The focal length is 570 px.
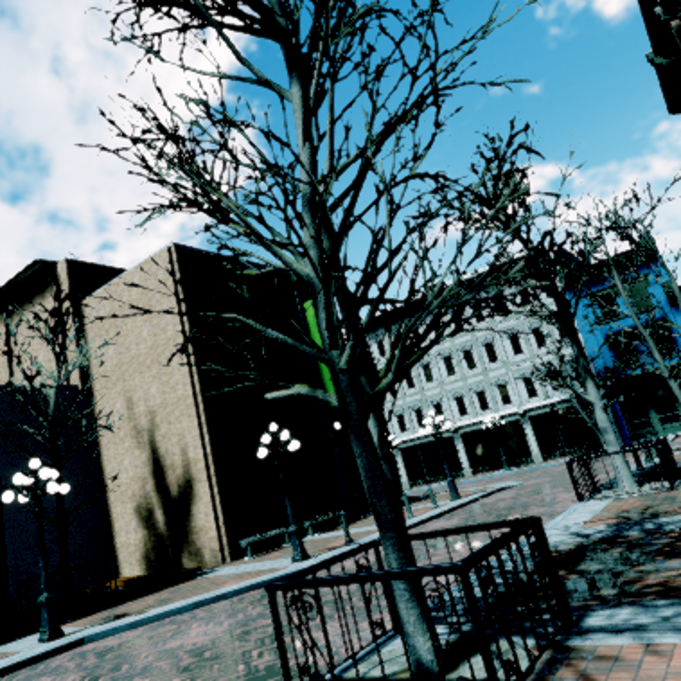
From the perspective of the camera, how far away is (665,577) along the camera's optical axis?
7.00 m

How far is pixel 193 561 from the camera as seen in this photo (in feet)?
65.0

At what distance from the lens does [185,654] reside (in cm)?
855

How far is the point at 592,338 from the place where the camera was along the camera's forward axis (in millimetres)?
37412

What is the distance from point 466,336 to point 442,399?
195 inches

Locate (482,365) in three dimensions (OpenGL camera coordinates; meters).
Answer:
(9.74, -1.71, -41.63)

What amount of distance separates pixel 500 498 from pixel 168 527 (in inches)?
483

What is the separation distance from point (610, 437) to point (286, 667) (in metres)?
12.2

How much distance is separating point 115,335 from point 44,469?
9.75m

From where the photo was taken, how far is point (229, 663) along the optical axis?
7.60 meters

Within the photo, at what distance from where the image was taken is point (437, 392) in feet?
143

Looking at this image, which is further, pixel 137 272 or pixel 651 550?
pixel 137 272

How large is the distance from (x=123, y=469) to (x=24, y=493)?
33.5 ft

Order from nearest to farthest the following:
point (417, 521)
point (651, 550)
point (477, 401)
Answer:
point (651, 550) → point (417, 521) → point (477, 401)

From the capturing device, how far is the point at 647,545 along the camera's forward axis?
880 centimetres

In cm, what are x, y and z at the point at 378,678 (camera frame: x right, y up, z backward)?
(32, -313, -550)

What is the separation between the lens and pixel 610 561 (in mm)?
8307

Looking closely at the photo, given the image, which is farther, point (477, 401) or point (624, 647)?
point (477, 401)

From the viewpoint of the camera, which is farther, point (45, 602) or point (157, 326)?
point (157, 326)

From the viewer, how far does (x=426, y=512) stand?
21197 millimetres

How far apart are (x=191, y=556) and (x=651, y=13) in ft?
81.4

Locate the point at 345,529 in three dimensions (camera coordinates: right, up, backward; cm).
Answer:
(6, -557, -1730)

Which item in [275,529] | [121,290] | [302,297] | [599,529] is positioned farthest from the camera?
[302,297]
